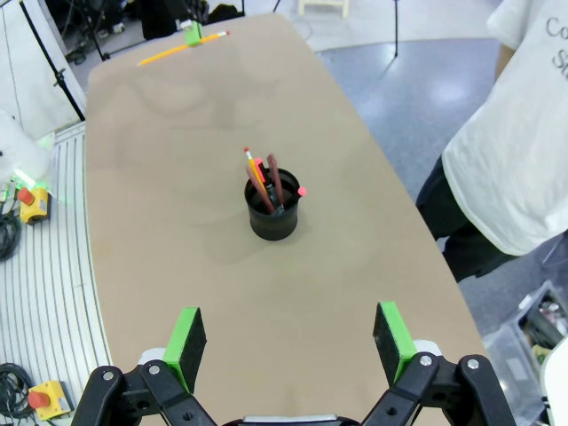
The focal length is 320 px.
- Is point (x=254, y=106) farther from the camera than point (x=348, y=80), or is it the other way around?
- point (x=348, y=80)
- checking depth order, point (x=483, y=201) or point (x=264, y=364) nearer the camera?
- point (x=264, y=364)
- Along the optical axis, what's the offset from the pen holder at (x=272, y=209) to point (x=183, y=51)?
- 26.7 cm
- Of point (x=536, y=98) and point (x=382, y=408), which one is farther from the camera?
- point (x=536, y=98)
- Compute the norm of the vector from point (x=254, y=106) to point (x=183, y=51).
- 31.0 cm
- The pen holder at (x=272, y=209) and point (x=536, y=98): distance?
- 49.4 cm
